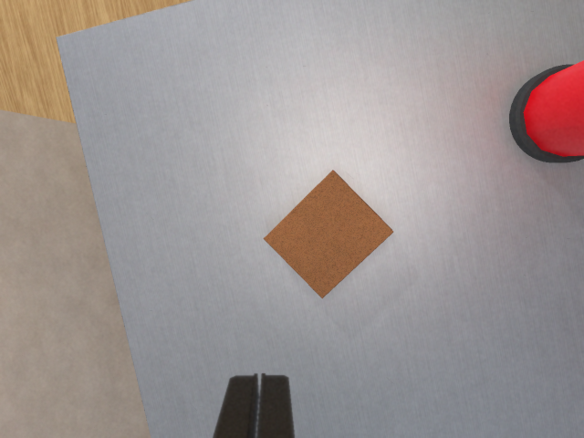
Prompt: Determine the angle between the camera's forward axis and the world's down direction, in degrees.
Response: 9

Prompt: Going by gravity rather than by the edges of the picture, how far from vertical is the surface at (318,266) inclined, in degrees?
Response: 90

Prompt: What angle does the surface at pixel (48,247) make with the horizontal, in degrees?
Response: 90

